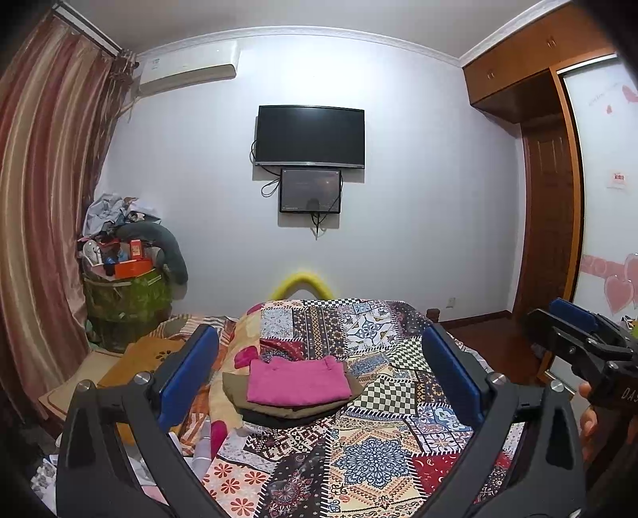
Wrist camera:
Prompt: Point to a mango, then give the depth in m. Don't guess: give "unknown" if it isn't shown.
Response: unknown

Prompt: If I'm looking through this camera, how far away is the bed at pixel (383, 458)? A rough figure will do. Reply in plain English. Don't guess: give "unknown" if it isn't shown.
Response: Approximately 0.3 m.

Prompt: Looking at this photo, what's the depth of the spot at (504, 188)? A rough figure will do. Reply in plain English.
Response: It's roughly 1.8 m from the lens.

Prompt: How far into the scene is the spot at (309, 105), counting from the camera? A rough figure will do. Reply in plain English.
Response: I'd say 1.5 m.

